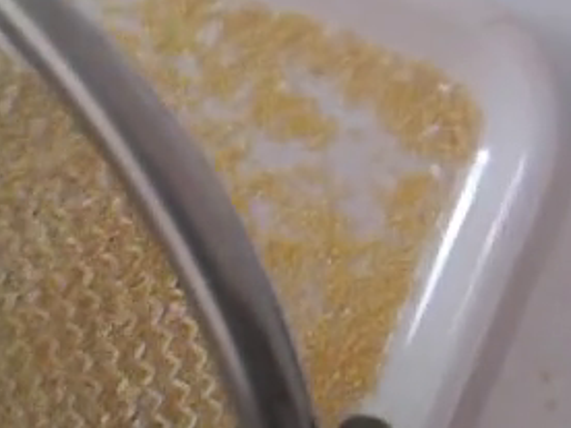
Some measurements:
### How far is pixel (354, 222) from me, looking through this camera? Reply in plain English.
Pixel (354, 222) appears at a camera distance of 21.2 cm.

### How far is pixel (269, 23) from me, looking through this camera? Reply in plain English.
Pixel (269, 23) appears at a camera distance of 21.4 cm.

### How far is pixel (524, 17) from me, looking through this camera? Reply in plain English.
Pixel (524, 17) appears at a camera distance of 20.7 cm.

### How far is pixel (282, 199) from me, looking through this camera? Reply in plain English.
Pixel (282, 199) appears at a camera distance of 21.1 cm.

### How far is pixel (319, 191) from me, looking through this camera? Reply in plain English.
Pixel (319, 191) appears at a camera distance of 21.2 cm.

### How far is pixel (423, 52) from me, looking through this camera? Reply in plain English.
Pixel (423, 52) appears at a camera distance of 21.0 cm.

